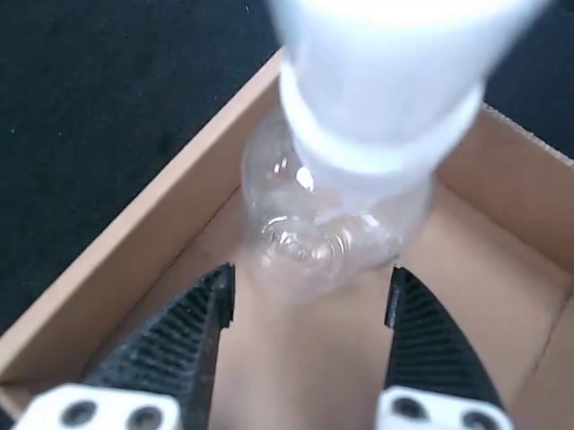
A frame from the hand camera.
distance from the surface at (x=203, y=342) to the surface at (x=113, y=100) = 13.0cm
depth at the surface at (x=113, y=100) = 17.7cm
the surface at (x=148, y=242) observed depth = 12.9cm
distance from the surface at (x=462, y=212) to the surface at (x=387, y=286) = 4.5cm
deeper object, the surface at (x=462, y=212) vs the surface at (x=570, y=374) = the surface at (x=462, y=212)
